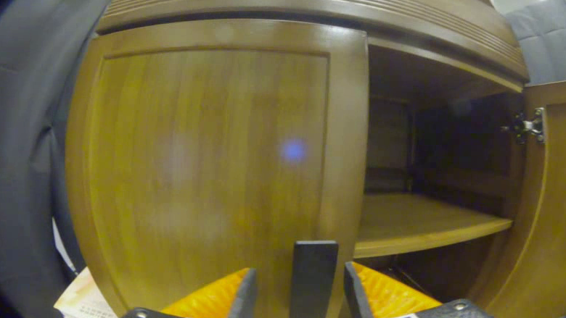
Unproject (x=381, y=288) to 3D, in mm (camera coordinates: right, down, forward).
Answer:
(52, 81, 100)

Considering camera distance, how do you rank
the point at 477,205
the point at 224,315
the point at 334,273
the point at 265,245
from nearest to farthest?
the point at 224,315
the point at 334,273
the point at 265,245
the point at 477,205

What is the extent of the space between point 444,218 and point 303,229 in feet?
0.816

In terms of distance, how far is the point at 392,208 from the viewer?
0.366 metres

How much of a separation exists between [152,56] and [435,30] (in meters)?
0.291

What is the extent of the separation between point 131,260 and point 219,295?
13.5cm

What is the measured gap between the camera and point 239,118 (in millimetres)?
175

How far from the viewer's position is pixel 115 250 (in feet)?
0.560

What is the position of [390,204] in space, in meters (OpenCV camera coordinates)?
(0.202, 0.100, 0.397)

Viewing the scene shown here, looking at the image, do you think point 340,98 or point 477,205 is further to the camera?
point 477,205

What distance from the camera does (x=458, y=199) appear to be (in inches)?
13.86

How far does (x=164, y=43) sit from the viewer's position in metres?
0.163

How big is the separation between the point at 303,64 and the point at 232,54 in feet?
0.198

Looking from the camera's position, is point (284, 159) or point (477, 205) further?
point (477, 205)

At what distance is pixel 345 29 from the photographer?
0.178 metres

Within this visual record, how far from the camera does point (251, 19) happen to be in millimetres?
170

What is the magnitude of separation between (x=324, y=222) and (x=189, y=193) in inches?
4.49

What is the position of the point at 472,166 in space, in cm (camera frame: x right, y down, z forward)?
(34.4, 1.9, 32.0)

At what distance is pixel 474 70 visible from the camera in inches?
7.42

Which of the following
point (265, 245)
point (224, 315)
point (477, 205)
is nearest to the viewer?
point (224, 315)

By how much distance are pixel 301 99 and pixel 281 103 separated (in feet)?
0.053

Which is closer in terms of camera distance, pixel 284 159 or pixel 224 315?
pixel 224 315

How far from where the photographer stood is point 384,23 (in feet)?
0.577
